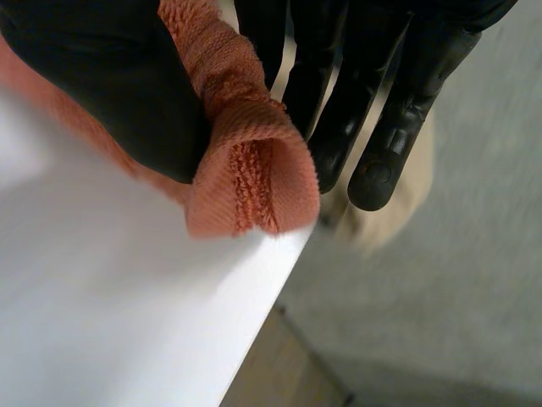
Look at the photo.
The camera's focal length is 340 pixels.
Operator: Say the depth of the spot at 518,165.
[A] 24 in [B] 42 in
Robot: [A] 24 in
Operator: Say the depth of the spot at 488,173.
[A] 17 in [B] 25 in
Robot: [B] 25 in
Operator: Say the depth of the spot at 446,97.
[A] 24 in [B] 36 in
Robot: [A] 24 in
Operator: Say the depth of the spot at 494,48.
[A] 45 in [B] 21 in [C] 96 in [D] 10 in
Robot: [B] 21 in
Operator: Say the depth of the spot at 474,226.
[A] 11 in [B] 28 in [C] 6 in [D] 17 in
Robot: [B] 28 in
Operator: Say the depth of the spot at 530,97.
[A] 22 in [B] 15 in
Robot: [A] 22 in
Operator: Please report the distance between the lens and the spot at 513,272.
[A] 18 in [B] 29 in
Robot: [B] 29 in
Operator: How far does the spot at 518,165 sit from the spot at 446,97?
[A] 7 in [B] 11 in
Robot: [A] 7 in
